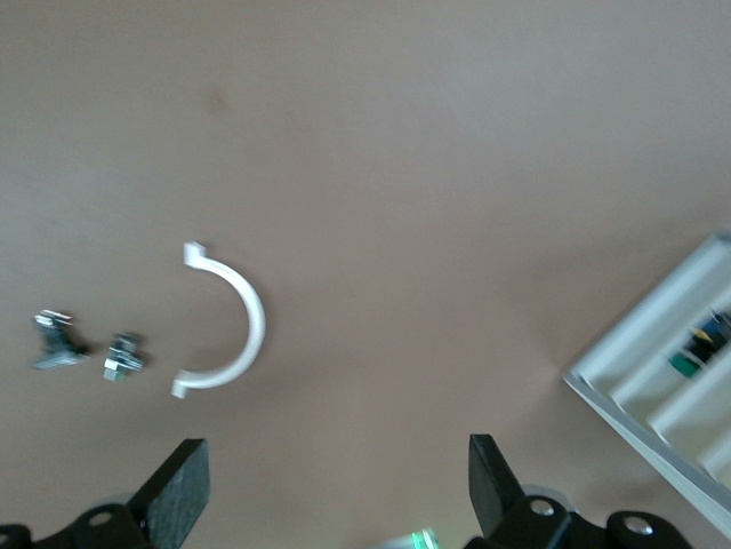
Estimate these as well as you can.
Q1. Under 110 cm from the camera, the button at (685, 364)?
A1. yes

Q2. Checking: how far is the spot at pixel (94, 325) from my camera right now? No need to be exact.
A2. Maybe 54 cm.

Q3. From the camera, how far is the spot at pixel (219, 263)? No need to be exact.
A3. Close to 53 cm.

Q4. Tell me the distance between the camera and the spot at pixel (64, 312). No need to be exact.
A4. The depth is 54 cm.

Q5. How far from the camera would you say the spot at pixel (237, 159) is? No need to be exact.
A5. Depth: 51 cm.

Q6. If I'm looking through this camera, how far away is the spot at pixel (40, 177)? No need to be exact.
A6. The depth is 50 cm.

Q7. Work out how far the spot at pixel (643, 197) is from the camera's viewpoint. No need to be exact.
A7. That's 55 cm.

